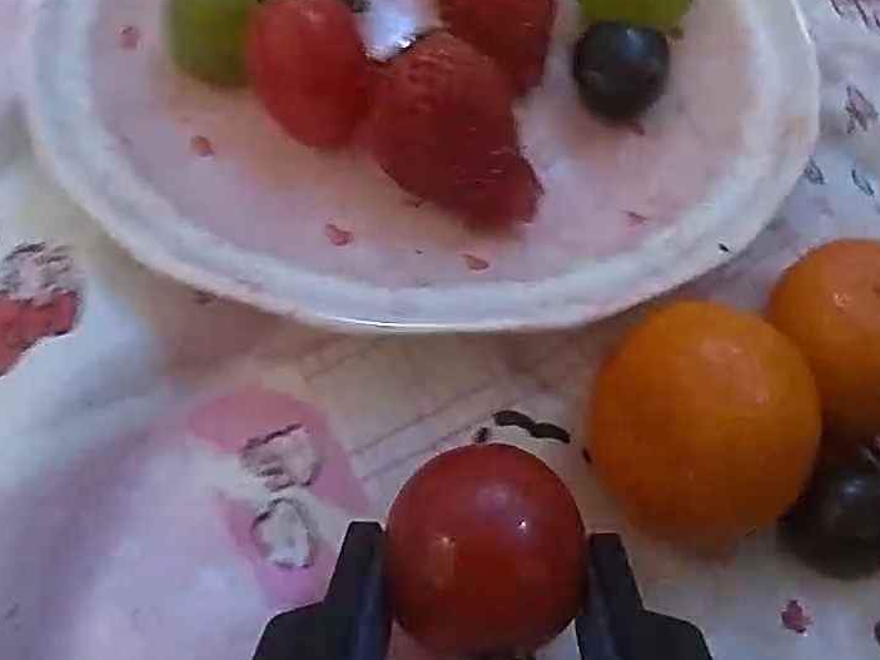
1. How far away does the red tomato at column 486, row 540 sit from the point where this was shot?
10.4 cm
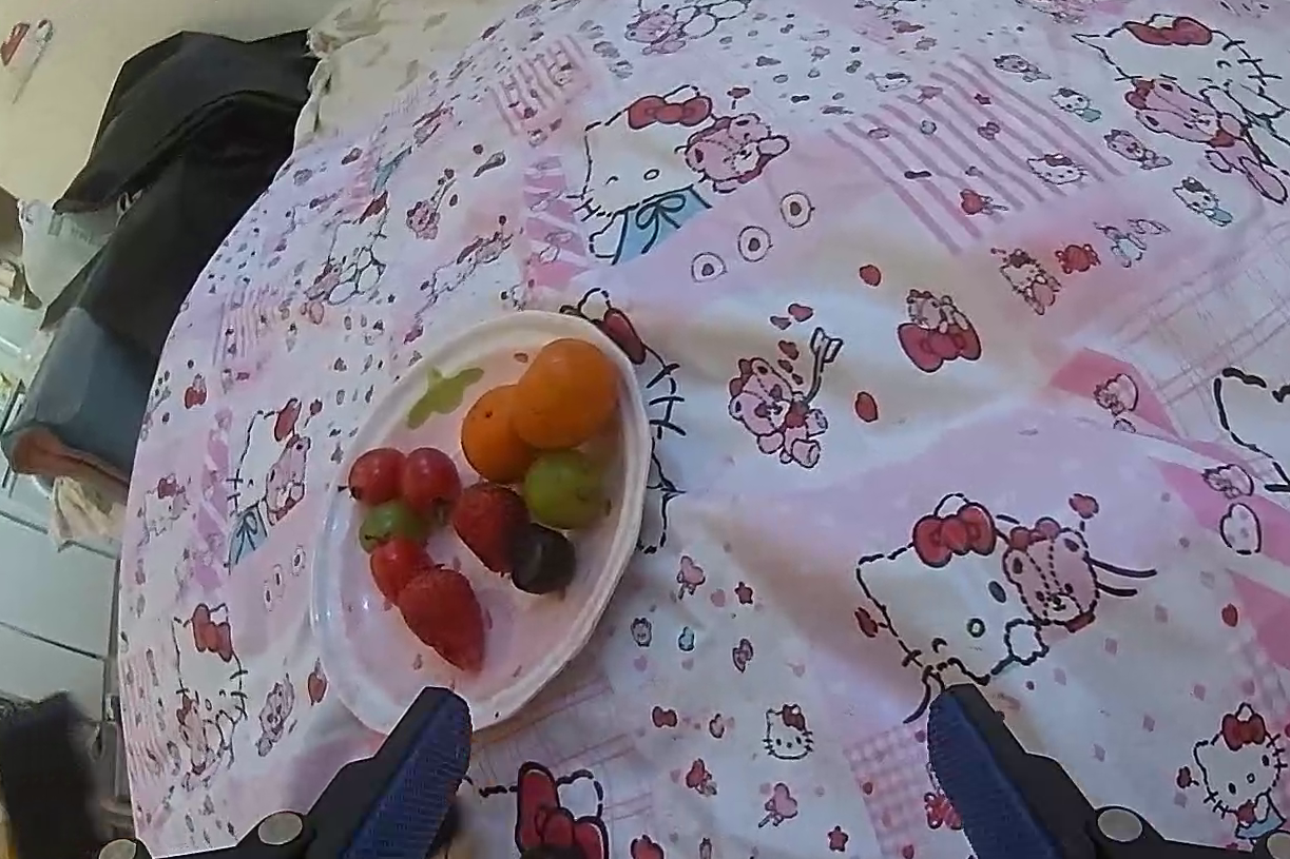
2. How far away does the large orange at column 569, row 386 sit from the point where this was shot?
23.2 cm
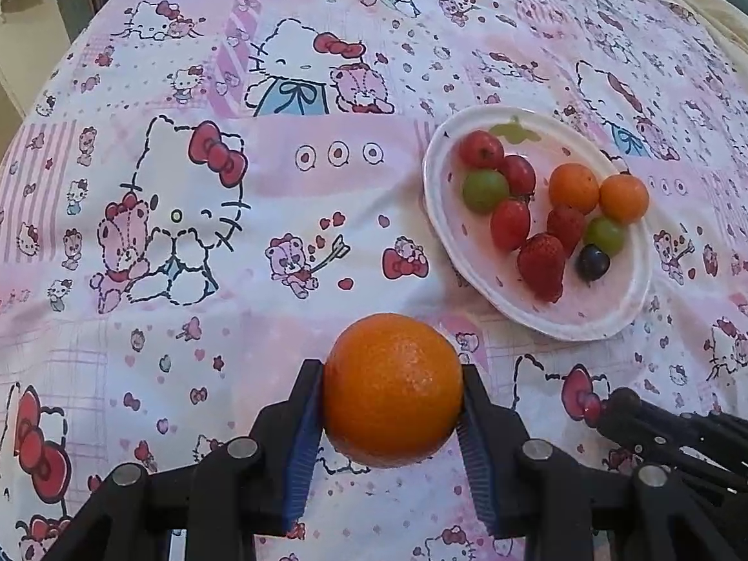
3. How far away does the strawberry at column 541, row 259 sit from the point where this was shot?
24.1 cm
